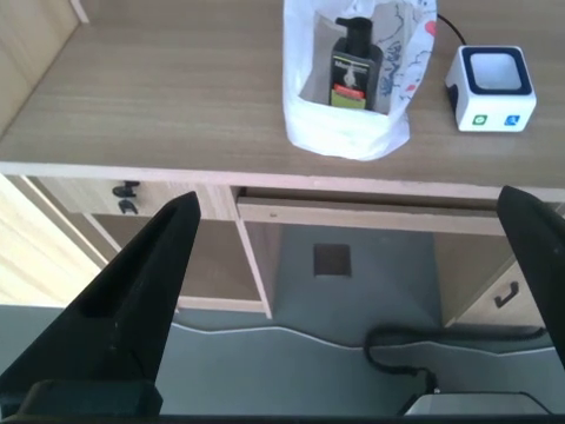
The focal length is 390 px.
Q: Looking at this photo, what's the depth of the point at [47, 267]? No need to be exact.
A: 90 centimeters
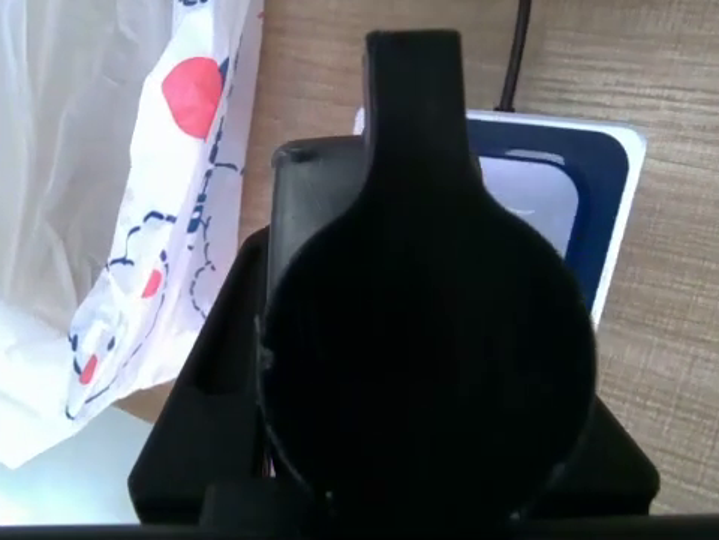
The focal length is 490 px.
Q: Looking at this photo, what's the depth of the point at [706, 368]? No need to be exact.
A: 20 centimeters
